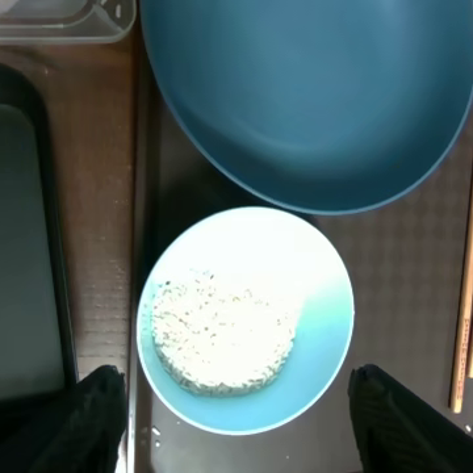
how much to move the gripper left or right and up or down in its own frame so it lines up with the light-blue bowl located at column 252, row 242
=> 12 millimeters to the right; 43 millimeters down
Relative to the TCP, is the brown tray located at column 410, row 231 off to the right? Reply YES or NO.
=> YES
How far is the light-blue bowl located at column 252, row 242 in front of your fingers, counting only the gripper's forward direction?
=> 158 millimeters
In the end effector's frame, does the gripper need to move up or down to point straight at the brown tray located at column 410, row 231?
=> down
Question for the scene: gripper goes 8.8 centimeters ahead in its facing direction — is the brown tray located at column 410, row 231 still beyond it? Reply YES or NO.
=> YES
